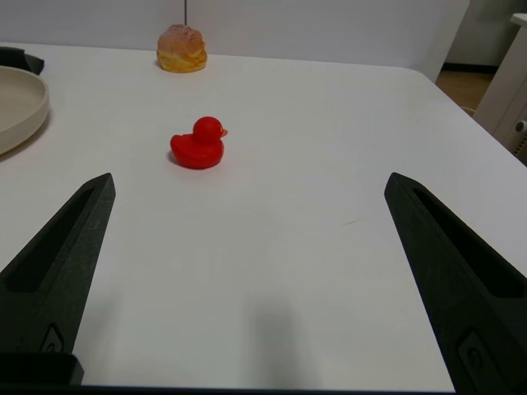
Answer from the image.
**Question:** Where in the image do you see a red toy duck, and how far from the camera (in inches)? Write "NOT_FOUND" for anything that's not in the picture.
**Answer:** x=199, y=143, 13.4 inches

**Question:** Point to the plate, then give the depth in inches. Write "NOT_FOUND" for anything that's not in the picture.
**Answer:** x=1, y=99, 16.7 inches

